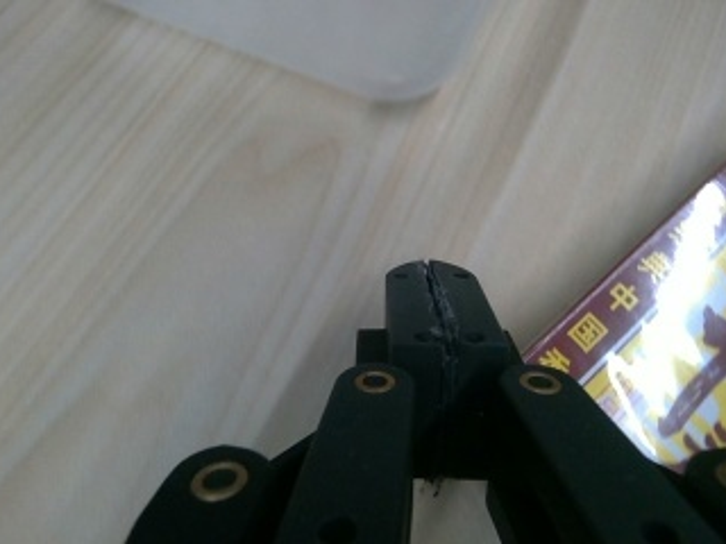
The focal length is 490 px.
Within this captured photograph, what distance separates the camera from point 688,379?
0.340 ft

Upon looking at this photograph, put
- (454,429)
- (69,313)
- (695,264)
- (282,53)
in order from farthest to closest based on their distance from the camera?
(282,53) > (69,313) > (695,264) > (454,429)

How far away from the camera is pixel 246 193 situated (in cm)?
13.8

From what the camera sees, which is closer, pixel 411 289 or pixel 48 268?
pixel 411 289

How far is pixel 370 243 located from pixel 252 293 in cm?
3.3

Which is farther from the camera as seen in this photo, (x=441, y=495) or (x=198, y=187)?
(x=198, y=187)

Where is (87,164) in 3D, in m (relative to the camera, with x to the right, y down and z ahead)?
(-0.078, -0.031, 0.143)

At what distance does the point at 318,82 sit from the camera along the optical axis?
0.149m

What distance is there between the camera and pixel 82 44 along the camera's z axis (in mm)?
157

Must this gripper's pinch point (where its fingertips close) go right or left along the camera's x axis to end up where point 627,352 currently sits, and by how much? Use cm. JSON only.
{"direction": "right", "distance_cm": 4.4}

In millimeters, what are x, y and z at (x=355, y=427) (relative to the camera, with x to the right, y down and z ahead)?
(-1, 20, 63)

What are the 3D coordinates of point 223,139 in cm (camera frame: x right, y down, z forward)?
(-4.0, -3.8, 14.4)

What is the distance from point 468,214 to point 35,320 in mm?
116

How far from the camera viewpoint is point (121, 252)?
0.133m

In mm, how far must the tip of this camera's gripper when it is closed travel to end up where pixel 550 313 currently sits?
35

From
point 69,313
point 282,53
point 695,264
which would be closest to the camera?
point 695,264

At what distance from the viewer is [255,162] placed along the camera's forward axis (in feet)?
0.463

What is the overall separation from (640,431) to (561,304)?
35 mm

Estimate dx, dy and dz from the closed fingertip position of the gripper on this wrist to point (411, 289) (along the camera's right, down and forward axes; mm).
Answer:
(-5, -4, -18)

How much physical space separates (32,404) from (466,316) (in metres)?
0.107

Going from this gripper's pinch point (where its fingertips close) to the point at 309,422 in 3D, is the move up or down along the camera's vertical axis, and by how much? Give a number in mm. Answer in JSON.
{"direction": "down", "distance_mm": 28}

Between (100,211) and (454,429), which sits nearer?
(454,429)

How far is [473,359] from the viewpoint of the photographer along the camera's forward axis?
0.077 meters

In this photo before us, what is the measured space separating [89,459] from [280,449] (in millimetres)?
44

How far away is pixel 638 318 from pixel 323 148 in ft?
0.304

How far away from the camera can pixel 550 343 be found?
0.360 ft

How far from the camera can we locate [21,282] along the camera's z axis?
0.132 metres
